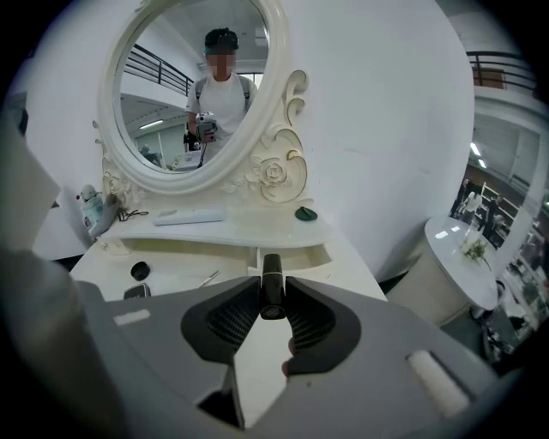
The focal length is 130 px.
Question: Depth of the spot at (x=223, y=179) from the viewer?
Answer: around 29.6 centimeters

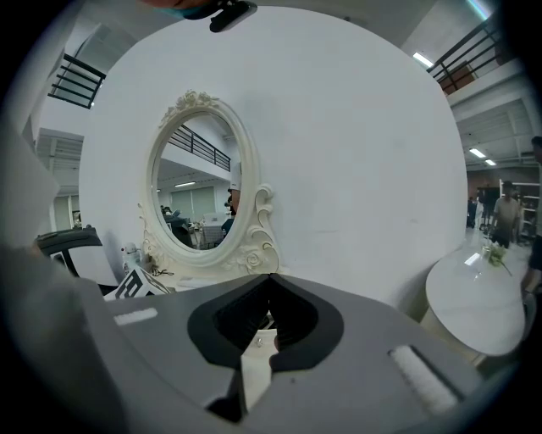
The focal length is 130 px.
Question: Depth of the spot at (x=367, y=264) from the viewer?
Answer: around 42.0 centimeters

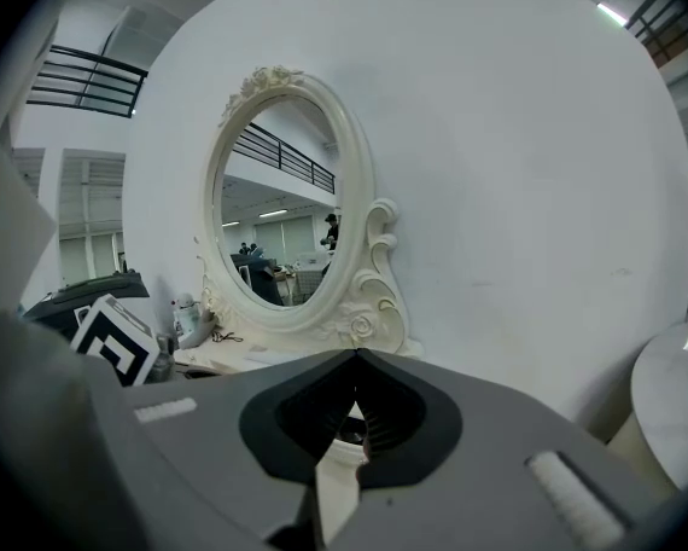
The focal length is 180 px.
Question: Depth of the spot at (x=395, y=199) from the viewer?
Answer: around 31.5 centimeters

